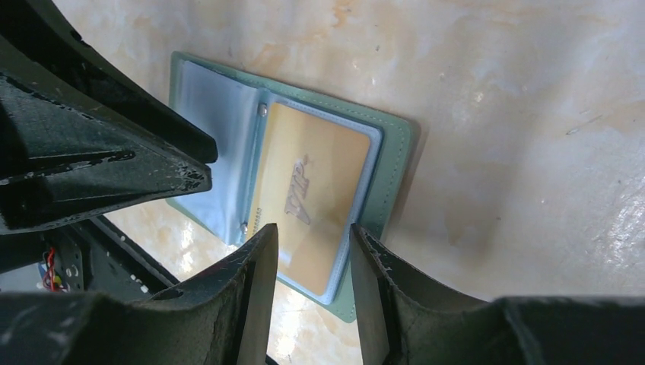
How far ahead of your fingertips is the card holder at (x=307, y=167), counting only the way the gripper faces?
~2.7 cm

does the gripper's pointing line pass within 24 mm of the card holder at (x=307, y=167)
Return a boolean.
True

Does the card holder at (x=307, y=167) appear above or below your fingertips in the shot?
Above

